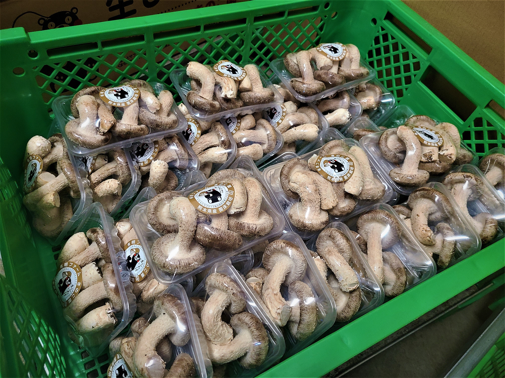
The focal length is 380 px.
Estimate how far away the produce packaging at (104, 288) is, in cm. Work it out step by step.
Edge pixels: (99, 202), (93, 354)
Physical size ≈ 14.7 cm
Size in pixels = √((99 − 93)² + (354 − 202)²) = 152 px
Distance = focal length × physical size ÷ size in pixels = 380 × 14.7 ÷ 152 = 36.8 cm
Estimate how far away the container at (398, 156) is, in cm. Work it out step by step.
Edge pixels: (370, 134), (409, 194)
Physical size ≈ 8.1 cm
Size in pixels = √((409 − 370)² + (194 − 134)²) = 72 px
Distance = focal length × physical size ÷ size in pixels = 380 × 8.1 ÷ 72 = 42.8 cm
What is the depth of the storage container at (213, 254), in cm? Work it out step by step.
Edge pixels: (144, 253), (269, 195)
Physical size ≈ 12.4 cm
Size in pixels = √((269 − 144)² + (253 − 195)²) = 138 px
Distance = focal length × physical size ÷ size in pixels = 380 × 12.4 ÷ 138 = 34.1 cm
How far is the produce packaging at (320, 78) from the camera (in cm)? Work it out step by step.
Edge pixels: (280, 79), (360, 52)
Physical size ≈ 12.3 cm
Size in pixels = √((360 − 280)² + (79 − 52)²) = 84 px
Distance = focal length × physical size ÷ size in pixels = 380 × 12.3 ÷ 84 = 55.6 cm
